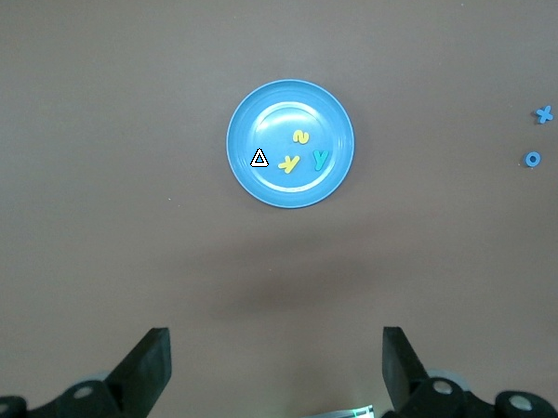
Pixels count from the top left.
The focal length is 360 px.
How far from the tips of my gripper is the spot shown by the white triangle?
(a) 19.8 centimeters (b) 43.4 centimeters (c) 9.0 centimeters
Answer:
b
